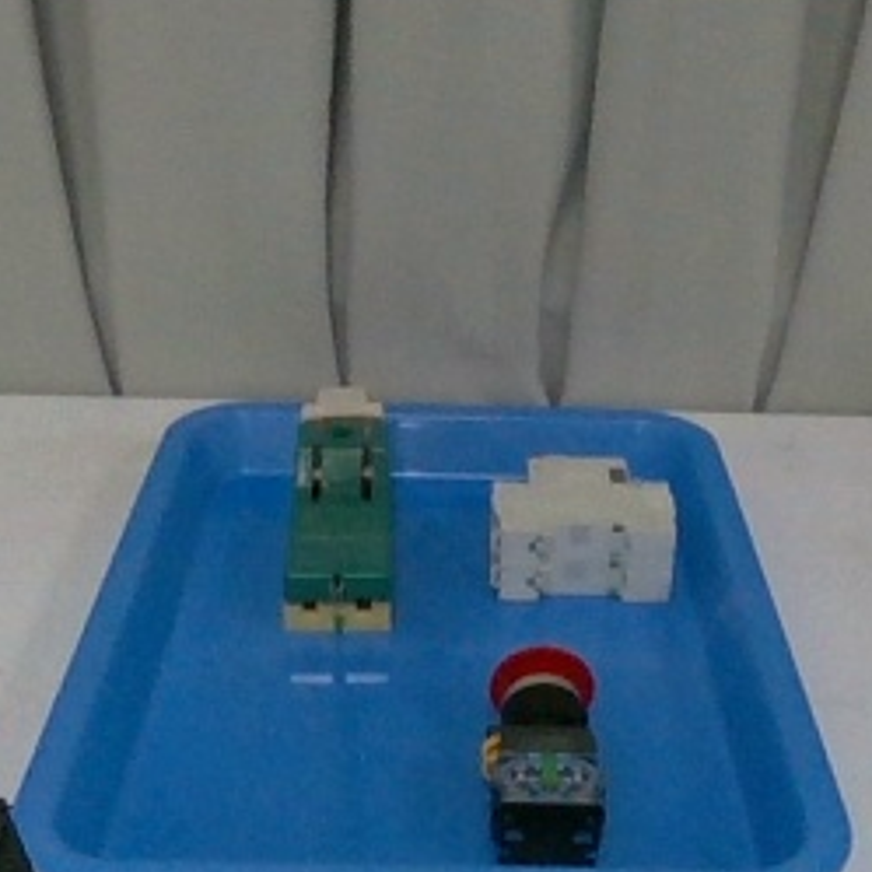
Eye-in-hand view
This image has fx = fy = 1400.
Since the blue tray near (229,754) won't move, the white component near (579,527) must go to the left in the image to meet it.
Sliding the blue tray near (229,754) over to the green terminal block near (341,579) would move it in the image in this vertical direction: up.
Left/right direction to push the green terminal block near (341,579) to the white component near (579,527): right.
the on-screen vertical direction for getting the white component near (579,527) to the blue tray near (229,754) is down
